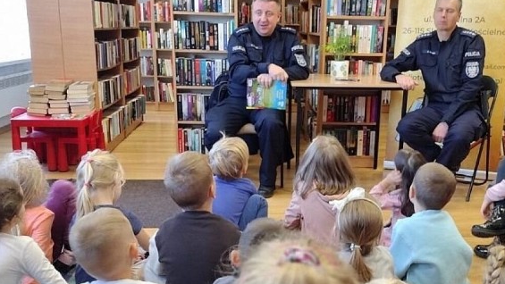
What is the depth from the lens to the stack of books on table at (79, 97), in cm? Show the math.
Edge pixels: (81, 82), (81, 117)
Actual size across the line of sight ~ 28.3 cm
Apparent size = 117 - 82 = 35 px
Focal length ~ 530 px
Distance from the camera = focal length * actual size / apparent size = 530 * 28.3 / 35 = 428.5 cm
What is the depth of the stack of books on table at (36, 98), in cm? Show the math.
Edge pixels: (37, 83), (37, 115)
Actual size across the line of sight ~ 24.5 cm
Apparent size = 115 - 83 = 32 px
Distance from the camera = focal length * actual size / apparent size = 530 * 24.5 / 32 = 405.8 cm
